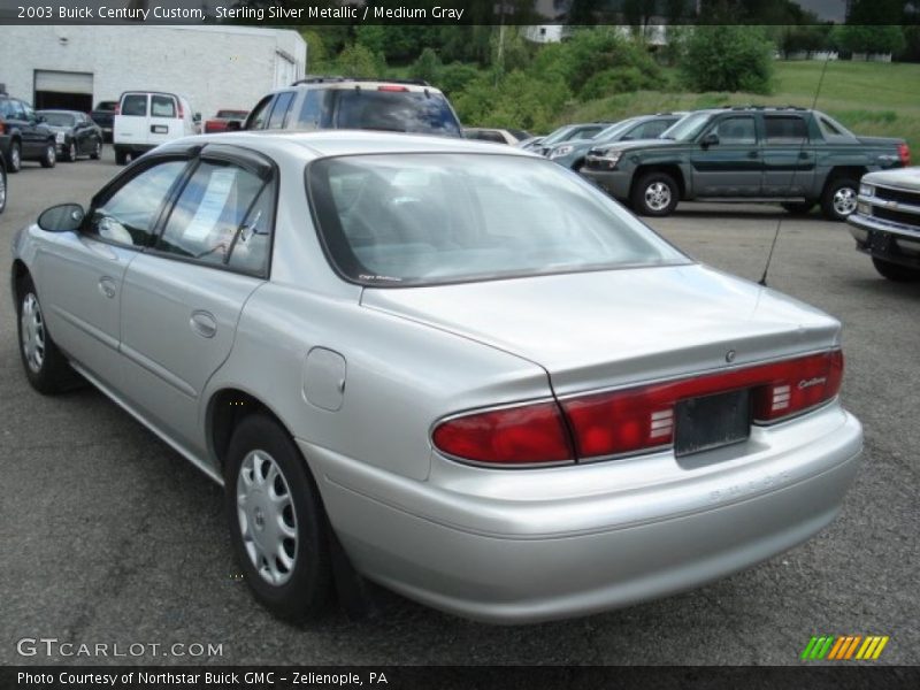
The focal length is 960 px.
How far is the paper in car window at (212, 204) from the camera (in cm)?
362.3
